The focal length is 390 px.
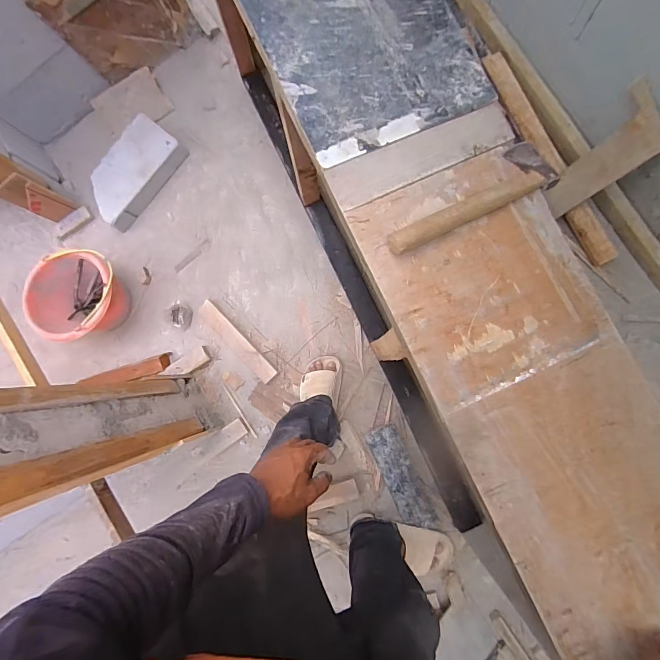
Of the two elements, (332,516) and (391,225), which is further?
(332,516)

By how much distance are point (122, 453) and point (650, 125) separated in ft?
4.67

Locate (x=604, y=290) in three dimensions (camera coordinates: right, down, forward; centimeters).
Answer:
(83.2, -11.8, 117.3)

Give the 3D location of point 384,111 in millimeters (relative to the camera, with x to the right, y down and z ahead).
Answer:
(96, -385, 682)

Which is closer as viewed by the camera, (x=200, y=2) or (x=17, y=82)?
(x=17, y=82)

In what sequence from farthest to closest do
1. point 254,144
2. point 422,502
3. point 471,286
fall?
point 254,144 → point 422,502 → point 471,286

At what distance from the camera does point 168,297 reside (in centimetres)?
136.0

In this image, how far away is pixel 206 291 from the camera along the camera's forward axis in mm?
1348

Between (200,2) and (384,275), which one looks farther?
(200,2)

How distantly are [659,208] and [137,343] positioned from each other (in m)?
1.69

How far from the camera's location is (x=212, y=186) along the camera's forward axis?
1.38 m

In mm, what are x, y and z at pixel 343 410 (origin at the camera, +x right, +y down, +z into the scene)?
(43, 253, 1226)

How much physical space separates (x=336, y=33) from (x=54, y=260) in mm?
1078

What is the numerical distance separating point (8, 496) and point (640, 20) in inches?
61.96

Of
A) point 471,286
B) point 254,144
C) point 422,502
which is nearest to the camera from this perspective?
point 471,286

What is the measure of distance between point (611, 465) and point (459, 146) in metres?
0.56

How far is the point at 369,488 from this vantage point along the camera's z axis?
3.878 ft

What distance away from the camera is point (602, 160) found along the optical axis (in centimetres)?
104.5

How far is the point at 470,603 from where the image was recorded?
1.10 m

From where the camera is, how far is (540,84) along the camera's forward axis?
115.7cm

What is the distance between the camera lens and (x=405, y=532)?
1080mm

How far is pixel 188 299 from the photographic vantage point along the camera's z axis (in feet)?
4.41

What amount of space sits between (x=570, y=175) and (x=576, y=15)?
39.8 cm
